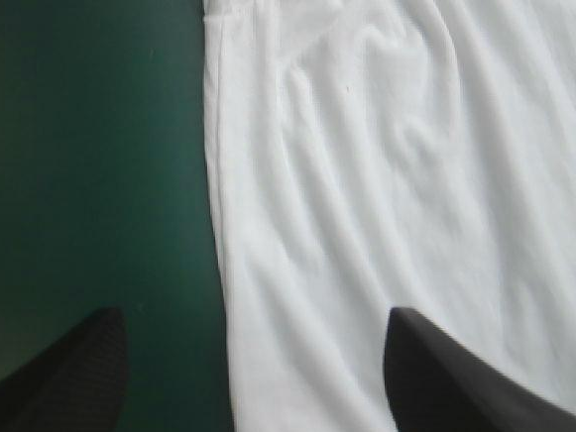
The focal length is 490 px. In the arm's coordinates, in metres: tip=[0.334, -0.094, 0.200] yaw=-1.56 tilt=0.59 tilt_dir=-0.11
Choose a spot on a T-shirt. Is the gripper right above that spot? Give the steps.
T-shirt: at (388, 149)
Going straight down, the gripper lands at: (240, 334)
Error right in the image ≈ 0.083 m
Error up in the image ≈ 0.095 m
Image right, in the arm's axes = (cos(yaw), sin(yaw)) = (cos(-1.56), sin(-1.56)) = (0.011, -1.000)
Image up, in the arm's axes = (-sin(yaw), cos(yaw)) = (1.000, 0.011)
Move = error right * image right + error up * image up = 0.083 * (0.011, -1.000) + 0.095 * (1.000, 0.011) = (0.096, -0.082) m
New position = tip + move = (0.334, -0.094) + (0.096, -0.082) = (0.430, -0.176) m
Distance to move = sqrt(0.096^2 + (-0.082)^2) = 0.126 m
Lined up (within 0.02 m)? 0.126 >= 0.02, so no
